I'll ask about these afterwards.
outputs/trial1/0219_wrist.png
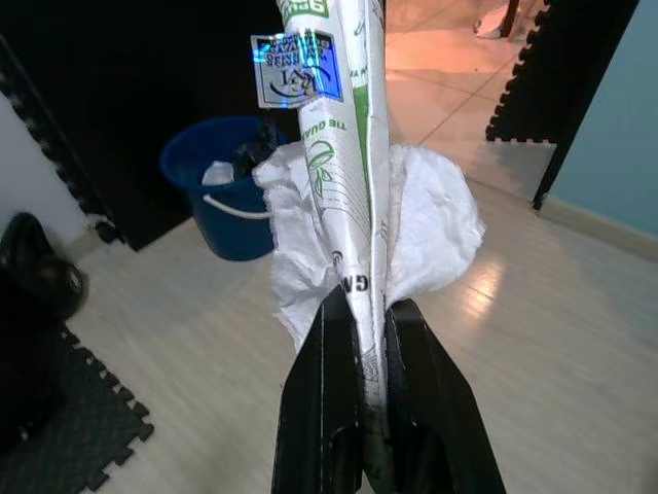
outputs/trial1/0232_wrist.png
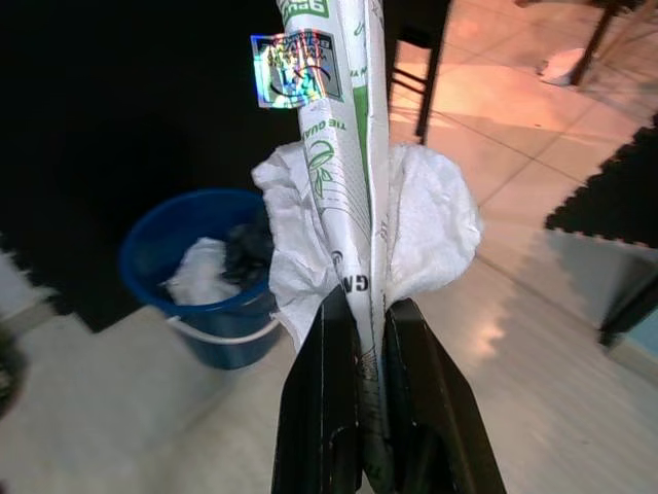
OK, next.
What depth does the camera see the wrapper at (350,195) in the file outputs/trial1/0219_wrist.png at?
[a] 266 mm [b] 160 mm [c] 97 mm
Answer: c
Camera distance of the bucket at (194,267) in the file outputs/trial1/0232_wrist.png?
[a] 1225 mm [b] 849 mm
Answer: b
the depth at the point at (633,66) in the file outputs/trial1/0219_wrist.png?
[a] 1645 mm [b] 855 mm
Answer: b
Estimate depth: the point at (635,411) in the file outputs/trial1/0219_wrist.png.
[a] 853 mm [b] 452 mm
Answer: a
